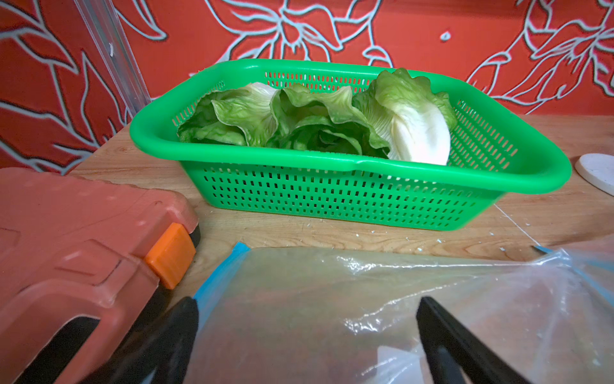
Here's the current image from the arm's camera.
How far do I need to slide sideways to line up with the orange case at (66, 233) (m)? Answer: Left: 0.169 metres
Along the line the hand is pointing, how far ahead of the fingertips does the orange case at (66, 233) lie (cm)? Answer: 5.6 centimetres
